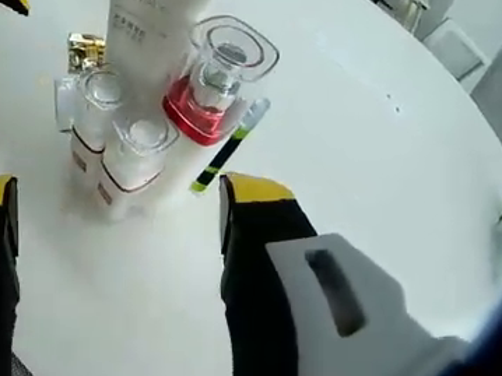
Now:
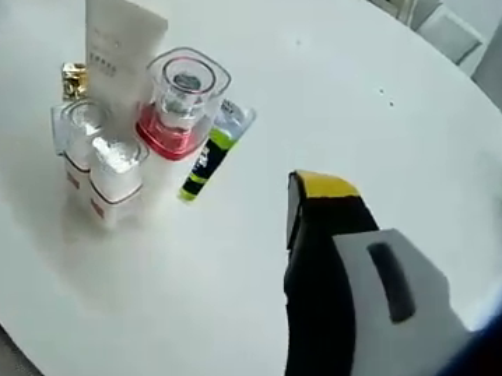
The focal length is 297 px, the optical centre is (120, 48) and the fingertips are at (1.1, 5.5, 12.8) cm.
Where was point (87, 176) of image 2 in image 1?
[99, 158]
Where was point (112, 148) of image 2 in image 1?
[134, 126]
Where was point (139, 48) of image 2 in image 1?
[177, 11]
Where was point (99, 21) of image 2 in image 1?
out of view
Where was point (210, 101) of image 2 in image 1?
[256, 78]
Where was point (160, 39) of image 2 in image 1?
[204, 2]
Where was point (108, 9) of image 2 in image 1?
out of view
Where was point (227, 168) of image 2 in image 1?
[238, 160]
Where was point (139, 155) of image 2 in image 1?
[167, 136]
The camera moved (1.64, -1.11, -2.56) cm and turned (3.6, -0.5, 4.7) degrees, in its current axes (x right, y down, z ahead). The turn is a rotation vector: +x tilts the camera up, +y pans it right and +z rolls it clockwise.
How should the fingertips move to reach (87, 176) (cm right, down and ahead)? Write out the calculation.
Match in image 1: (99, 158)
Lens distortion: small
Without the rotation = (99, 158) rotated by (-3.6, 0.5, -4.7) degrees = (111, 181)
Disparity in x = 111 − 87 = 24 px
Pixels from centre = 111 − 120 = -9 px
Depth = (focal length × move right − pixels from centre × move ahead) ÷ disparity = (297 × 1.64 − (-9) × (-2.56)) ÷ 24 = (487.08 − 23.04) ÷ 24 = 464.04 ÷ 24 = 19.3 cm
Right of the camera ≈ -2.3 cm
Down from the camera ≈ 9.0 cm
Offset = (right, down, depth) − fingertips = (-2.3, 9.0, 19.3) − (1.1, 5.5, 12.8) = (-3.4, 3.5, 6.5) cm
Between the fingers? no
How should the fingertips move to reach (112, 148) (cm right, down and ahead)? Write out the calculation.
Match in image 1: (134, 126)
Lens distortion: small
Without the rotation = (134, 126) rotated by (-3.6, 0.5, -4.7) degrees = (144, 145)
Disparity in x = 144 − 112 = 32 px
Pixels from centre = 144 − 120 = 24 px
Depth = (focal length × move right − pixels from centre × move ahead) ÷ disparity = (297 × 1.64 − 24 × (-2.56)) ÷ 32 = (487.08 − (-61.44)) ÷ 32 = 548.52 ÷ 32 = 17.1 cm
Right of the camera ≈ -0.5 cm
Down from the camera ≈ 6.0 cm
Offset = (right, down, depth) − fingertips = (-0.5, 6.0, 17.1) − (1.1, 5.5, 12.8) = (-1.6, 0.5, 4.3) cm
Between the fingers? no
